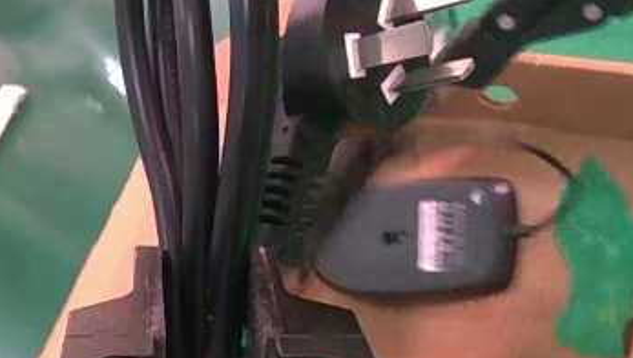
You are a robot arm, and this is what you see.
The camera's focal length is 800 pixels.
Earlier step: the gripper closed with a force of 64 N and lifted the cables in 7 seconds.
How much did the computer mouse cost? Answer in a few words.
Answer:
Can't tell from the photo
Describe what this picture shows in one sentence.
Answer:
A gripper's dark jaws are around a bundle of black cables near a plug with metal prongs, with a dark computer mouse lying in a brown box and a green surface beyond.
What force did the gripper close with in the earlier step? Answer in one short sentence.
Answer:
The gripper closed with a force of 64 N.
Does pixel <6, 165> lie farther from the camera than pixel <601, 84>? Return a boolean.
Answer:
True
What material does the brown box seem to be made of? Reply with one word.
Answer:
Cardboard
Estimate the camera's range to the pronged plug at <378, 30>. Measure in m. Number only.
Answer:
0.325
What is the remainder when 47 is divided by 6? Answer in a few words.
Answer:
The remainder is 5
